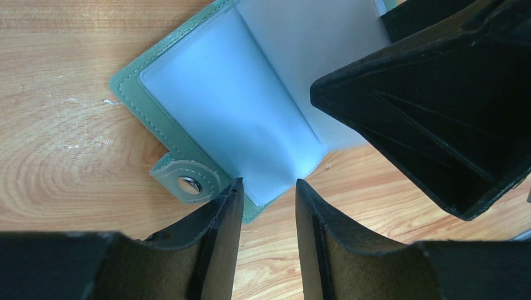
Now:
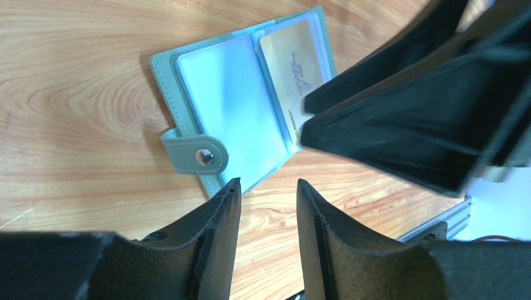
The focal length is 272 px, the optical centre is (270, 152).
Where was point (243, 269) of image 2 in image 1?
out of view
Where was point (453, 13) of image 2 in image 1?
moved
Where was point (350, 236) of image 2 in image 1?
on the gripper
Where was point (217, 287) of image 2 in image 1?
on the gripper
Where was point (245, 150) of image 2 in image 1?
hidden
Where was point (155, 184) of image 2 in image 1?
hidden
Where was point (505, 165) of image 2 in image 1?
moved
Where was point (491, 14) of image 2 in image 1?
moved
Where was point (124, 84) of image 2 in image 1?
[29, 159]
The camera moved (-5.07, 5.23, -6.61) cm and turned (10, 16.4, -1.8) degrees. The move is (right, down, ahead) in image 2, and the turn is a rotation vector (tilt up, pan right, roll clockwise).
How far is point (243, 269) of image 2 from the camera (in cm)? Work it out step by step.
In image 1: out of view, so can't triangulate
Depth ~ 21.1 cm
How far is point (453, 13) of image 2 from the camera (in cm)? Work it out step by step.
In image 1: it moved, so can't triangulate
Depth ~ 14.2 cm
